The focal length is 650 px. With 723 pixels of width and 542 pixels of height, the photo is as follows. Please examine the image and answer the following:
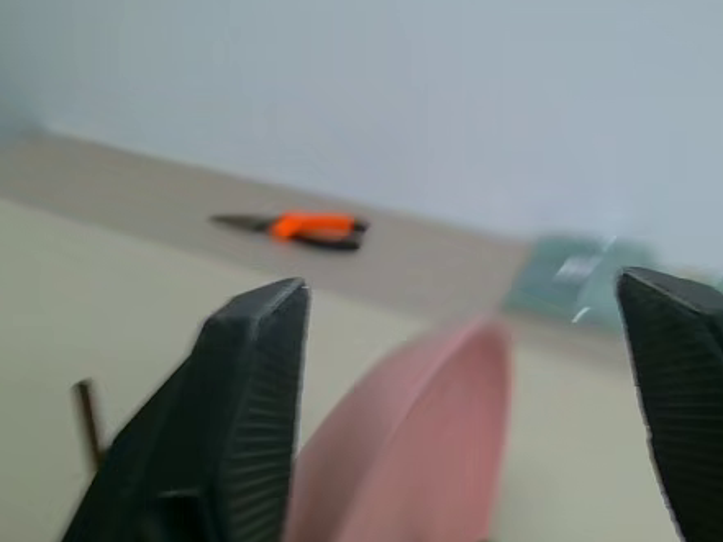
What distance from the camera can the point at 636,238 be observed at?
63.3 centimetres

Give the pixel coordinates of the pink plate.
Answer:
(392,506)

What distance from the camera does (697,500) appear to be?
7.3 cm

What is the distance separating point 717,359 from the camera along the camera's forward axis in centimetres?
6.9

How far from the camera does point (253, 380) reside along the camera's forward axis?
71mm

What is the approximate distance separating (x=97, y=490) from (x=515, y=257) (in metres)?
0.61

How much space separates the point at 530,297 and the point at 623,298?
466mm

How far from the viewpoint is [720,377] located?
68 millimetres

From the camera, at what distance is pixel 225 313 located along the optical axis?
8.1cm

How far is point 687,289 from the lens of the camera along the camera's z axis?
0.287ft

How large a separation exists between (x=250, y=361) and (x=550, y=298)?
506mm

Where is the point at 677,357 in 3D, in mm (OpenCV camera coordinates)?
(40, 11, 79)

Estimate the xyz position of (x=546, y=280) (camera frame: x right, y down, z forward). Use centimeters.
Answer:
(16.7, 0.9, 57.5)

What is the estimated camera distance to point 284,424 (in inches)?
3.23
